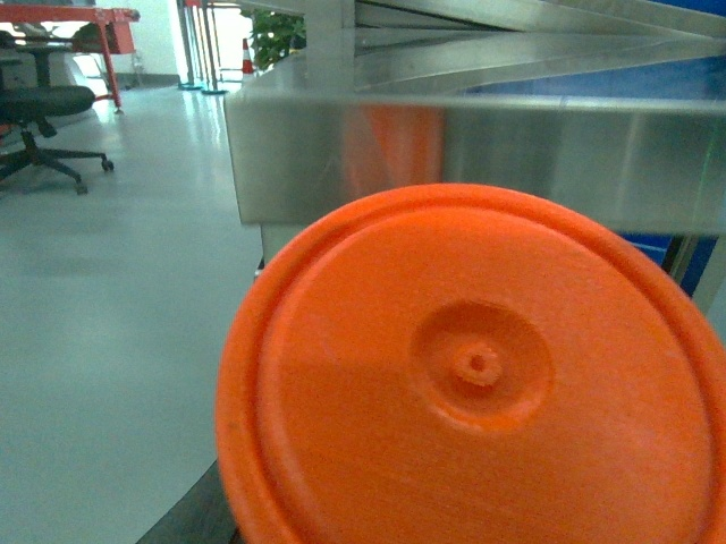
Question: what's the real distance the glossy orange-red cylindrical capacitor at (477, 375) to the spot at pixel (589, 32)
Options: 73.9 centimeters | 42.5 centimeters
Answer: 73.9 centimeters

Question: Looking at this photo, is the spot at pixel (697, 23) farther from the camera than the glossy orange-red cylindrical capacitor at (477, 375)?
Options: No | Yes
Answer: Yes

Question: How far is the spot at pixel (251, 418) from me, looking through this camera?
Options: 4.4 centimeters | 7.0 centimeters
Answer: 7.0 centimeters

